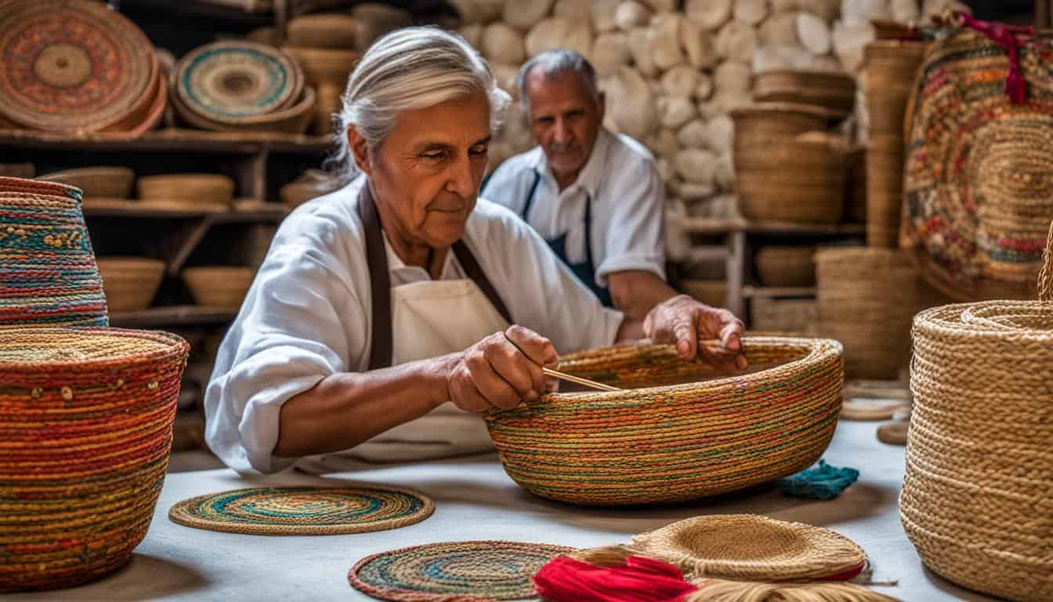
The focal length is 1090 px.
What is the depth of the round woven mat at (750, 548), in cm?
149.2
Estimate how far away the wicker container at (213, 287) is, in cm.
526.2
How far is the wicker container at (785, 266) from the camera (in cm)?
527.0
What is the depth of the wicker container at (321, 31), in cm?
566.0
